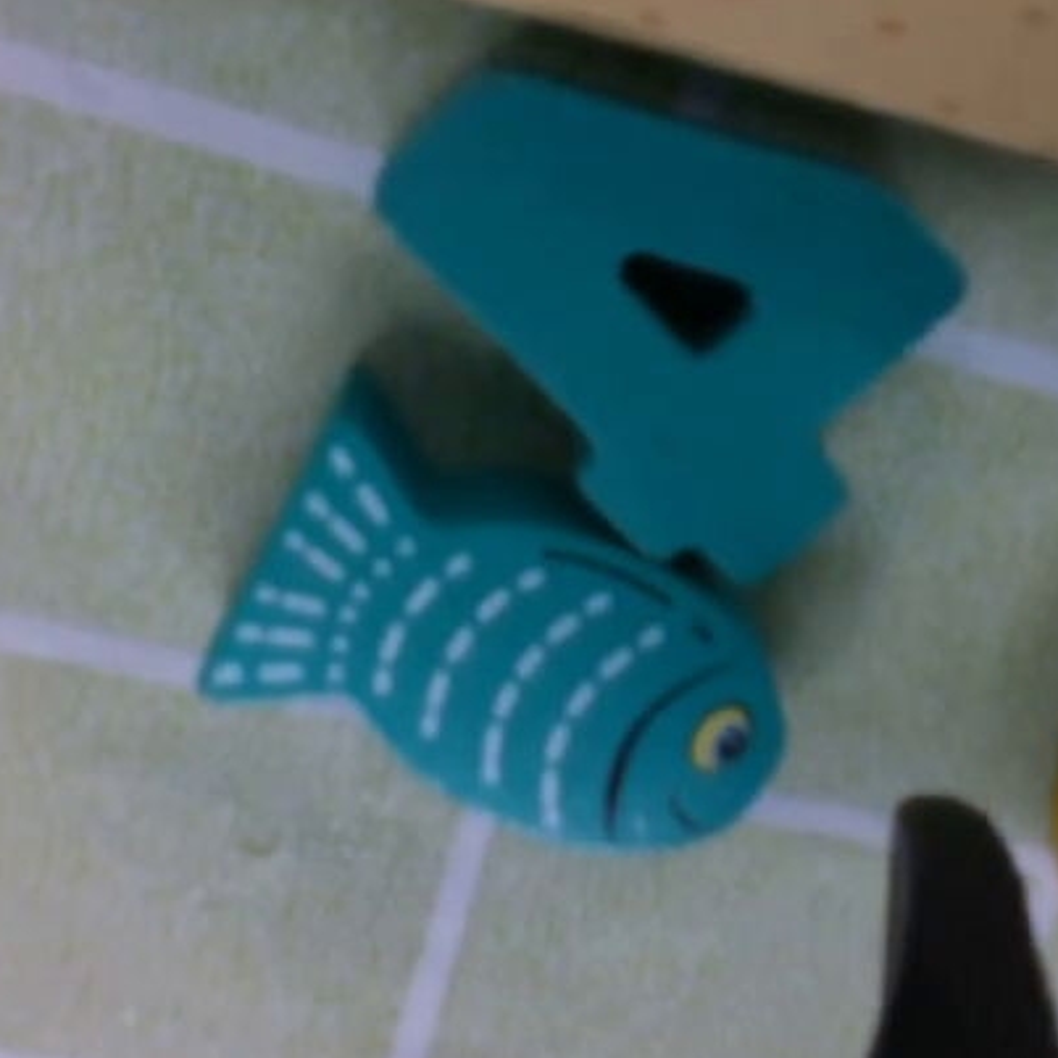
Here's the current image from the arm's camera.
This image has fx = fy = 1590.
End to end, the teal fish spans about 4.8 cm.
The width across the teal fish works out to 2.7 cm.
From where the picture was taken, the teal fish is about 13.2 cm away.
